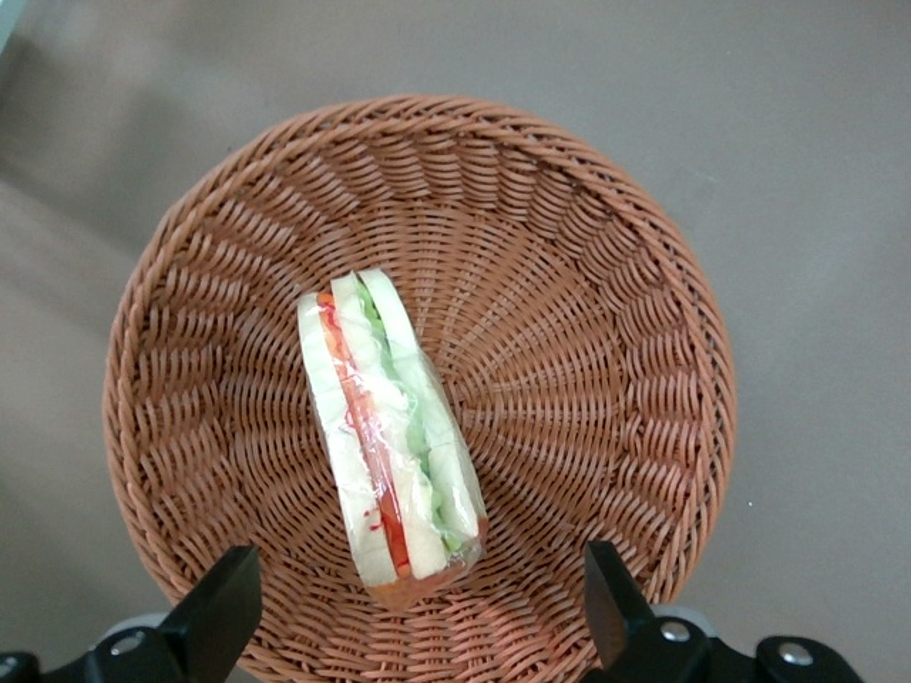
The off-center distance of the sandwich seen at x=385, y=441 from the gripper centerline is 1.6 centimetres to the left.
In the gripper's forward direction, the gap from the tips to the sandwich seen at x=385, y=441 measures 5.2 centimetres.
